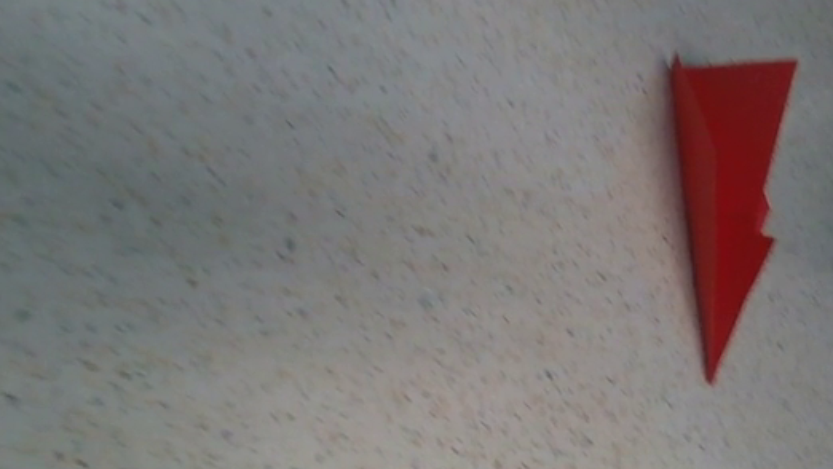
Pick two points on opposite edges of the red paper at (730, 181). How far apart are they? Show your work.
Real span ≈ 16.5 cm
Edge pixels: (726, 344), (734, 65)
Span in the image = √((734 - 726)² + (344 - 65)²) = 279 px
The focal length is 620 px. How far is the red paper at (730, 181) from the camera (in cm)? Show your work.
Distance = focal length · real span / span in the image = 620 · 16.5 / 279 = 36.7 cm
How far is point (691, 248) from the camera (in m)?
0.374
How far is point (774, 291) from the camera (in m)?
0.405
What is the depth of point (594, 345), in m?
0.319
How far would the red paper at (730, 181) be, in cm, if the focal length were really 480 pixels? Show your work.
Distance = focal length · real span / span in the image = 480 · 16.5 / 279 = 28.4 cm
